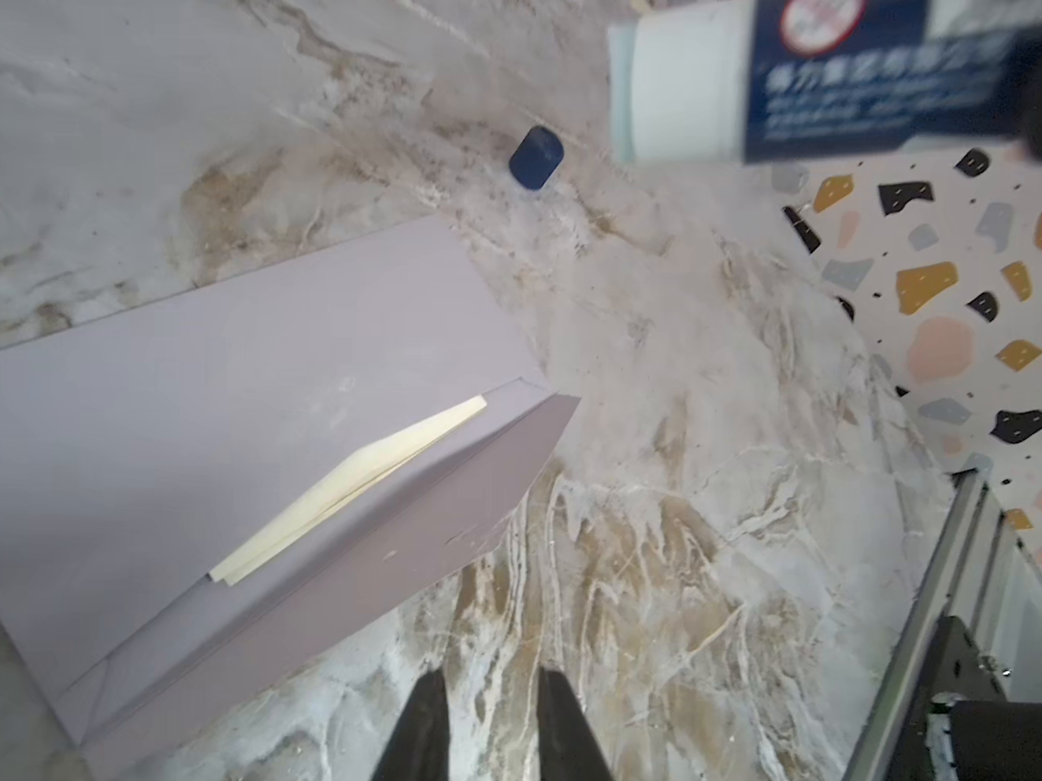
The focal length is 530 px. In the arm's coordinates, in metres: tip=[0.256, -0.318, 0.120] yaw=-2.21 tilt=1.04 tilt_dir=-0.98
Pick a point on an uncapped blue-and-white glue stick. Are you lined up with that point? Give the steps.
Uncapped blue-and-white glue stick: at (815, 72)
Where the gripper would land if lowered vertically: (329, 712)
Gap right in the picture ~ 0.012 m
Gap up in the picture ~ 0.076 m
Picture right, in the arm's axes = (cos(yaw), sin(yaw)) = (cos(-2.21), sin(-2.21)) = (-0.597, -0.803)
Picture up, in the arm's axes = (-sin(yaw), cos(yaw)) = (0.803, -0.597)
Move = gap right * picture right + gap up * picture up = 0.012 * (-0.597, -0.803) + 0.076 * (0.803, -0.597) = (0.054, -0.055) m
Goal = tip + move = (0.256, -0.318) + (0.054, -0.055) = (0.310, -0.373) m
Distance to move = sqrt(0.054**2 + (-0.055)**2) = 0.077 m
Lined up (within 0.02 m)? 0.077 >= 0.02, so no
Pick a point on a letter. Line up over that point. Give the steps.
Letter: at (356, 482)
Where the gripper would land if lowered vertically: (329, 712)
Gap right in the picture ~ 0.000 m
Gap up in the picture ~ 0.074 m
Picture right, in the arm's axes = (cos(yaw), sin(yaw)) = (cos(-2.21), sin(-2.21)) = (-0.597, -0.803)
Picture up, in the arm's axes = (-sin(yaw), cos(yaw)) = (0.803, -0.597)
Move = gap right * picture right + gap up * picture up = 0.000 * (-0.597, -0.803) + 0.074 * (0.803, -0.597) = (0.059, -0.044) m
Goal = tip + move = (0.256, -0.318) + (0.059, -0.044) = (0.315, -0.362) m
Distance to move = sqrt(0.059**2 + (-0.044)**2) = 0.074 m
Lined up before the move (within 0.02 m)? 0.074 >= 0.02, so no
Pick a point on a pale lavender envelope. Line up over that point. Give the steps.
Pale lavender envelope: at (143, 433)
Where the gripper would land if lowered vertically: (329, 712)
Gap right in the picture ~ -0.073 m
Gap up in the picture ~ 0.078 m
Picture right, in the arm's axes = (cos(yaw), sin(yaw)) = (cos(-2.21), sin(-2.21)) = (-0.597, -0.803)
Picture up, in the arm's axes = (-sin(yaw), cos(yaw)) = (0.803, -0.597)
Move = gap right * picture right + gap up * picture up = -0.073 * (-0.597, -0.803) + 0.078 * (0.803, -0.597) = (0.106, 0.012) m
Goal = tip + move = (0.256, -0.318) + (0.106, 0.012) = (0.362, -0.306) m
Distance to move = sqrt(0.106**2 + 0.012**2) = 0.107 m
Lined up before the move (within 0.02 m)? 0.107 >= 0.02, so no
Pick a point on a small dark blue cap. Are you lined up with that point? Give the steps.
Small dark blue cap: at (535, 157)
Where the gripper would land if lowered vertically: (329, 712)
Gap right in the picture ~ 0.078 m
Gap up in the picture ~ 0.269 m
Picture right, in the arm's axes = (cos(yaw), sin(yaw)) = (cos(-2.21), sin(-2.21)) = (-0.597, -0.803)
Picture up, in the arm's axes = (-sin(yaw), cos(yaw)) = (0.803, -0.597)
Move = gap right * picture right + gap up * picture up = 0.078 * (-0.597, -0.803) + 0.269 * (0.803, -0.597) = (0.169, -0.223) m
Goal = tip + move = (0.256, -0.318) + (0.169, -0.223) = (0.425, -0.541) m
Distance to move = sqrt(0.169**2 + (-0.223)**2) = 0.280 m
Lined up (within 0.02 m)? 0.280 >= 0.02, so no
